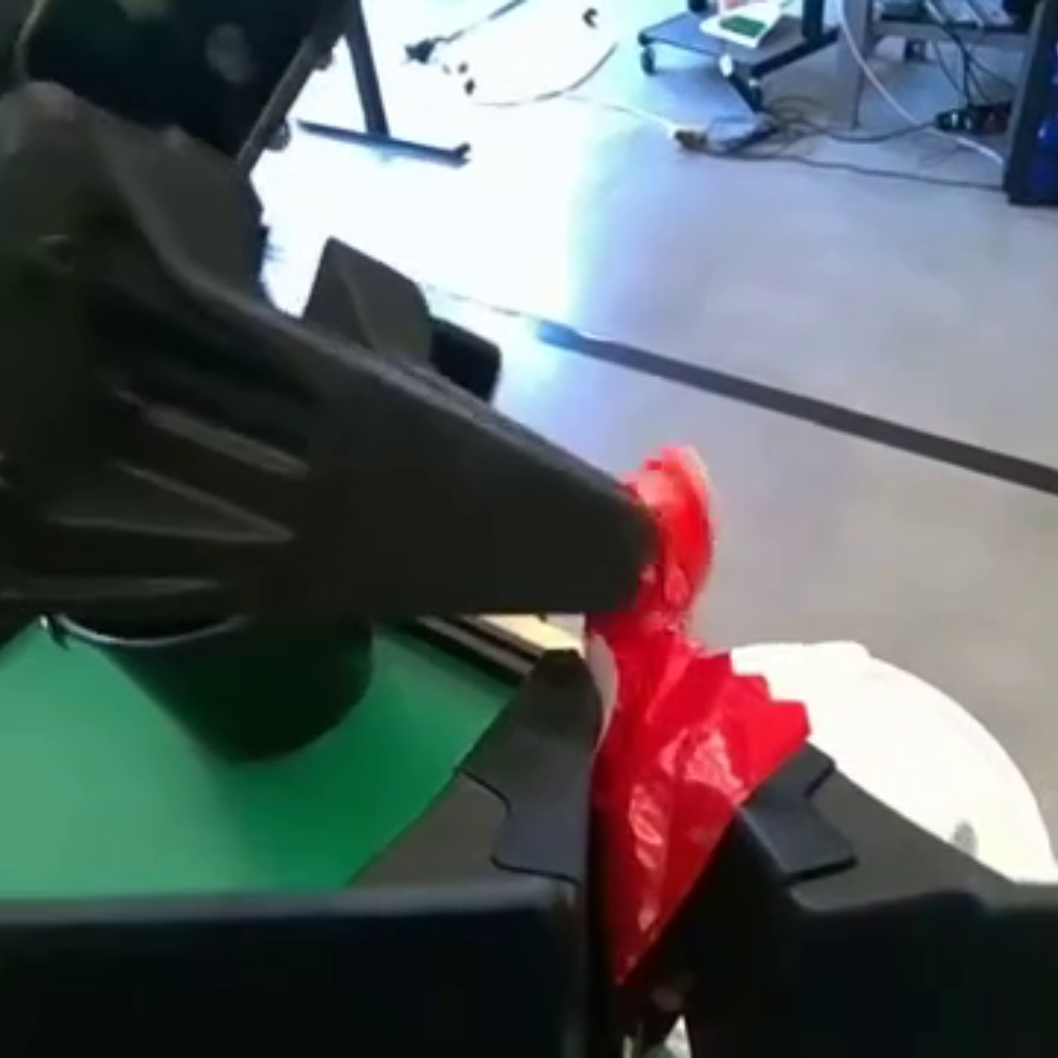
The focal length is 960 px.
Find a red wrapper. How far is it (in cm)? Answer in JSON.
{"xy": [700, 733], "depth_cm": 8.1}
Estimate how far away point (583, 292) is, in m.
2.48
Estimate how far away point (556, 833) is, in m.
0.06
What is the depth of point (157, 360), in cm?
11.1
